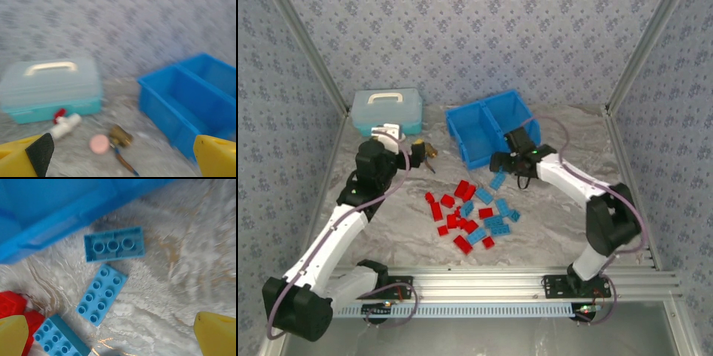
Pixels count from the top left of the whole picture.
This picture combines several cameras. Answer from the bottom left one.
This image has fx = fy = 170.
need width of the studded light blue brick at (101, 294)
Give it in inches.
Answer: 1.2 inches
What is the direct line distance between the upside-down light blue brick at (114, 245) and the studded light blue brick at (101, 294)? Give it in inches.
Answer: 2.2 inches
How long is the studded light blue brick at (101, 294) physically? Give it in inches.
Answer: 2.5 inches
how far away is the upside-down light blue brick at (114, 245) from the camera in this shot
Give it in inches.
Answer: 7.4 inches
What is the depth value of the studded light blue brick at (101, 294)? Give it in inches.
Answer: 7.4 inches
